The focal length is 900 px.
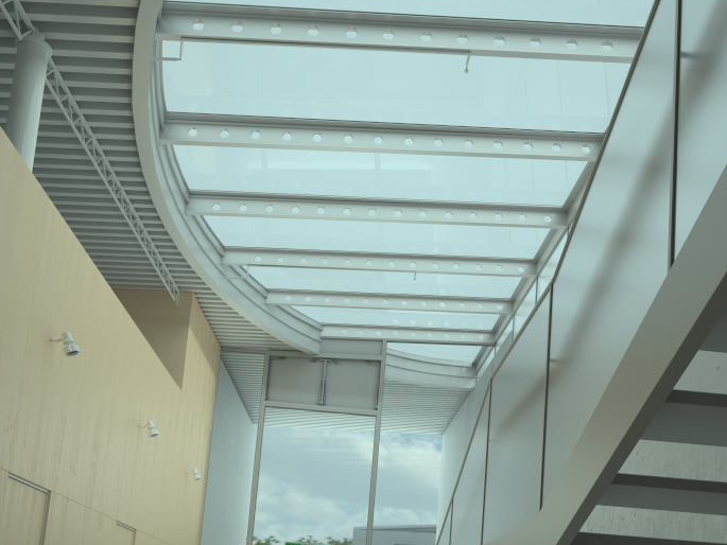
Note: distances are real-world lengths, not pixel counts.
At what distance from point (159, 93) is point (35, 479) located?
3.79m

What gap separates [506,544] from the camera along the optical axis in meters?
4.04

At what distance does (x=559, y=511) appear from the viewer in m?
3.10

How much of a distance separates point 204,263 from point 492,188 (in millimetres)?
3797

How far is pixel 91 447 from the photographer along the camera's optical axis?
27.2 feet

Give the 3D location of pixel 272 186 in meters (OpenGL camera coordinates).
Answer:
(-1.03, 0.93, -10.88)

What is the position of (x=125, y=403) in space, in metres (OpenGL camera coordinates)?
(-2.47, -1.36, -9.46)

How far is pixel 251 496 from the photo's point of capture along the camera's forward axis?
48.6 ft

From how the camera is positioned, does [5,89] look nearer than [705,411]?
No

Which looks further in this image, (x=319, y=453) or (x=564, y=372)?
(x=319, y=453)

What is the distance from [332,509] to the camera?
48.5 feet

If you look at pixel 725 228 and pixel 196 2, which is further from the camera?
pixel 196 2

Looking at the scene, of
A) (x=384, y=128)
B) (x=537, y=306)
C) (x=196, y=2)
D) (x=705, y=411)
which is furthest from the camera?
(x=384, y=128)

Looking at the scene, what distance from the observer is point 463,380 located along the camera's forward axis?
15.7m

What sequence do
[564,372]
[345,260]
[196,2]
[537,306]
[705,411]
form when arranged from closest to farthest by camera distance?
[705,411] < [564,372] < [537,306] < [196,2] < [345,260]

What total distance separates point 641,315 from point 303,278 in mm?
11350

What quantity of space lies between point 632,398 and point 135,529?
28.6 feet

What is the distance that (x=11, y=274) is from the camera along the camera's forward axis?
6.38m

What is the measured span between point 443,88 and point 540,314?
5.16m

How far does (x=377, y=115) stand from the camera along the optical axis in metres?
9.33

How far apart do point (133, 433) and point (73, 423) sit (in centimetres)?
210

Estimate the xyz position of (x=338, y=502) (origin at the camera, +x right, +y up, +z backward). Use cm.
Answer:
(-45, -381, -1483)

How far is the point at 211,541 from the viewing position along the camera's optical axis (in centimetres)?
1453
